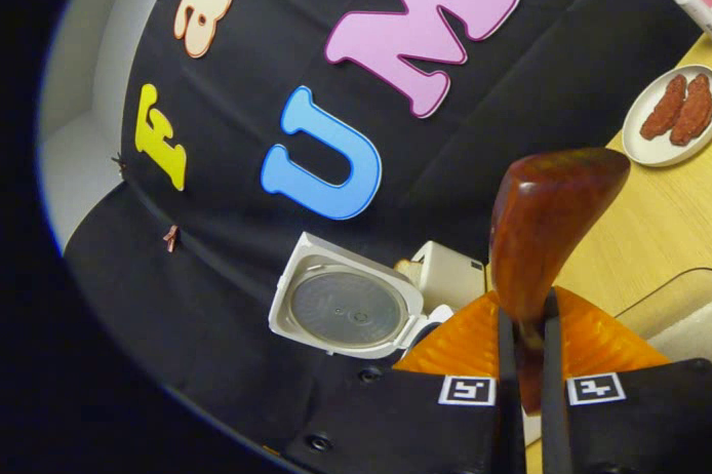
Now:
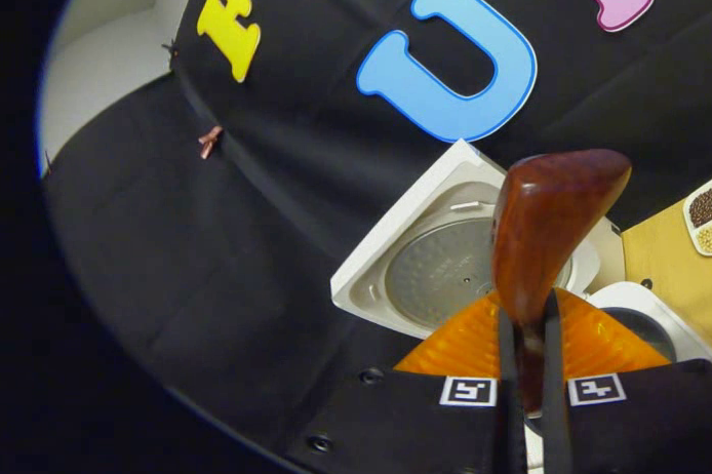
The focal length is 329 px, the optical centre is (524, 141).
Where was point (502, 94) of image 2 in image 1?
[362, 180]
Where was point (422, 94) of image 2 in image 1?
[308, 188]
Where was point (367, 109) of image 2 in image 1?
[276, 203]
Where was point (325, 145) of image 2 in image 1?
[256, 233]
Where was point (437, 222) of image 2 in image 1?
[306, 281]
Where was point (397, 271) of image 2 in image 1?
[298, 306]
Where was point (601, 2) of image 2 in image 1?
[410, 96]
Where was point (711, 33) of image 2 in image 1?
[506, 96]
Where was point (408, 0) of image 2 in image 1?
[278, 120]
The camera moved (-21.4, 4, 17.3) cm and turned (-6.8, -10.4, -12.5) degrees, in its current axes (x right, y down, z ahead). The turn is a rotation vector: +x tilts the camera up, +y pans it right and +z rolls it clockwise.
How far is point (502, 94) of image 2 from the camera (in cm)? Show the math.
In image 1: (362, 180)
Lens distortion: too large to triangulate
Depth by eye: about 60.2 cm
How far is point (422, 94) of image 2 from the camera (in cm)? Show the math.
In image 1: (308, 188)
Lens distortion: too large to triangulate
Depth by eye: about 59.9 cm
